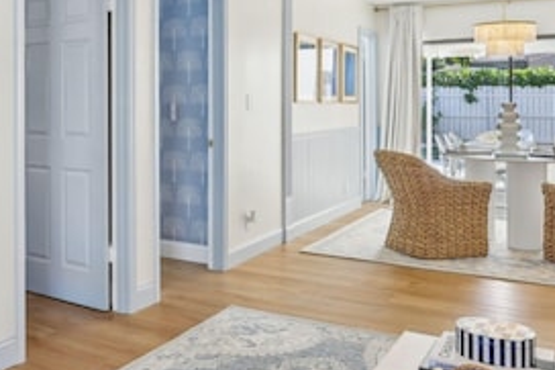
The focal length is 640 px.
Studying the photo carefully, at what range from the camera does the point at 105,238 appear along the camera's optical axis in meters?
3.76

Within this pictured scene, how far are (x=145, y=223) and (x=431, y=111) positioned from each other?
5.37 meters

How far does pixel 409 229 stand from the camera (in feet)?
17.9

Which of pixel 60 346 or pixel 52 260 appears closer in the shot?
pixel 60 346

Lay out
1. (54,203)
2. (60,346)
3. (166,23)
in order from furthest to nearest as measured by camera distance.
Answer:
(166,23) > (54,203) > (60,346)

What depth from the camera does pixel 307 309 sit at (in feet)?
13.2

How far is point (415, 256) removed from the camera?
214 inches

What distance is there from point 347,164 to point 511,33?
2.21 metres

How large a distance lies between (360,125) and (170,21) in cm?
362

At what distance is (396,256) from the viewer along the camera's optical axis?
5.46 m

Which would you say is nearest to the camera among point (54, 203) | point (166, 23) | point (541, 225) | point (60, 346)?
point (60, 346)

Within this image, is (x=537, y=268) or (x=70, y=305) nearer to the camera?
(x=70, y=305)

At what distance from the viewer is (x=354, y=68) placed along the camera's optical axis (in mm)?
7549

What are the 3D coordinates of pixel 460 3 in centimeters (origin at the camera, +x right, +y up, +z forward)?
(213, 219, 788)

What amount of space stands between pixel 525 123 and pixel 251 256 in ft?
15.1

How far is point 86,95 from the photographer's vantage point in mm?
3680

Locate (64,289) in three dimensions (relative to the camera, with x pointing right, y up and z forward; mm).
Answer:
(-1348, -654, 3953)

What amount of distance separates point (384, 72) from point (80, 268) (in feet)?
17.6

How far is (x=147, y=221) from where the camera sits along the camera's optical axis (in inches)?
155

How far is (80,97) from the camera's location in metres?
3.71

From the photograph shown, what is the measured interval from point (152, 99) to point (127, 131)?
12.3 inches

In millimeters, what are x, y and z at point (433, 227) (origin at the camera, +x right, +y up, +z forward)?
(1178, -305, 5369)
